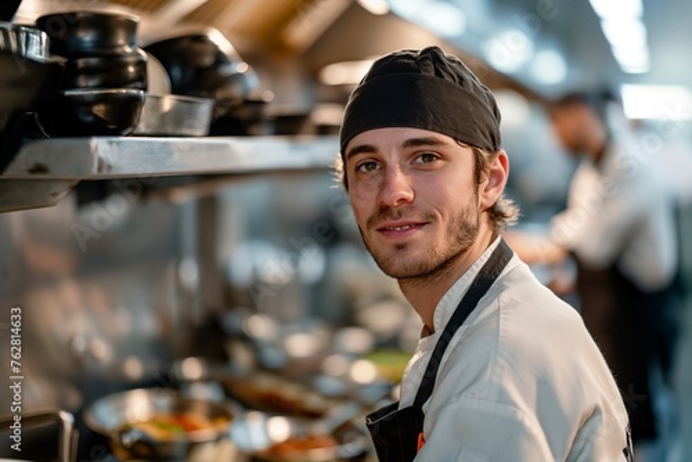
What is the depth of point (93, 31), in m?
1.25
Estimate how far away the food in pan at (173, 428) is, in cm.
244.9
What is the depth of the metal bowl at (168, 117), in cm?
143.6
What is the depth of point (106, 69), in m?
1.23
